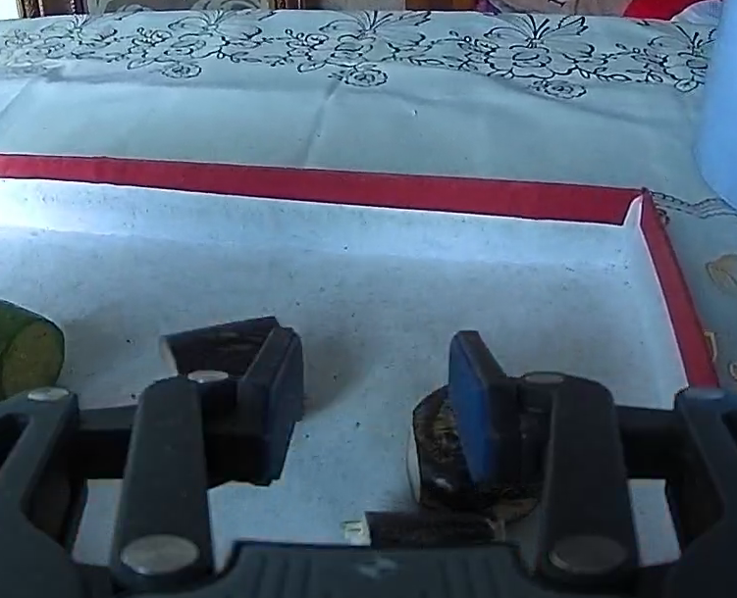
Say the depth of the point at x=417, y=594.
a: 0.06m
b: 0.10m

a

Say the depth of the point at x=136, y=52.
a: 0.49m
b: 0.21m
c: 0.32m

a

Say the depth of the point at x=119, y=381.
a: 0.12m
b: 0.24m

b

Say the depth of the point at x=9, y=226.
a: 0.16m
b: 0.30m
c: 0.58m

b

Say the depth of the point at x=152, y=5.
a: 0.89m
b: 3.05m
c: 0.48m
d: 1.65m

a

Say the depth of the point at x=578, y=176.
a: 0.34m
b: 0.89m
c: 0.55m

a

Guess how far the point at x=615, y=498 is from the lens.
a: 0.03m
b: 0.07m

b

